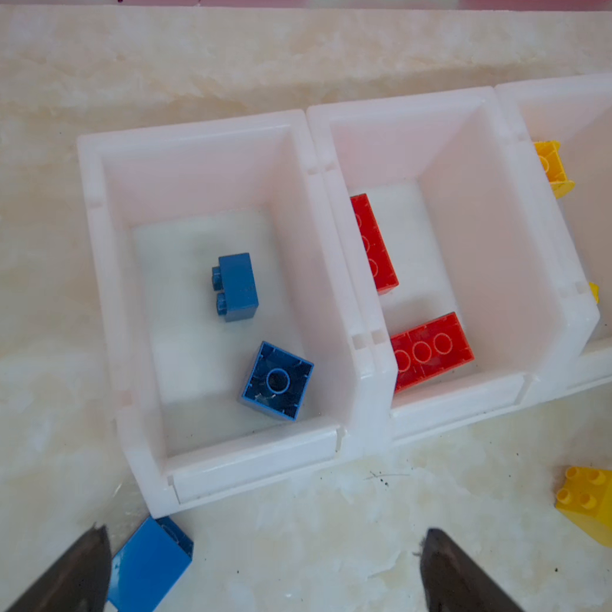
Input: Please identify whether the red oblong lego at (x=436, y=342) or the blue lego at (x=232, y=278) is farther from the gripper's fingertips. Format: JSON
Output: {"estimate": "red oblong lego"}
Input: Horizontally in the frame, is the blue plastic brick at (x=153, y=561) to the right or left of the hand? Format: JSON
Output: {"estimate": "left"}
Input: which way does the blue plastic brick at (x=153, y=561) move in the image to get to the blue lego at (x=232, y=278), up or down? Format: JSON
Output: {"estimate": "up"}
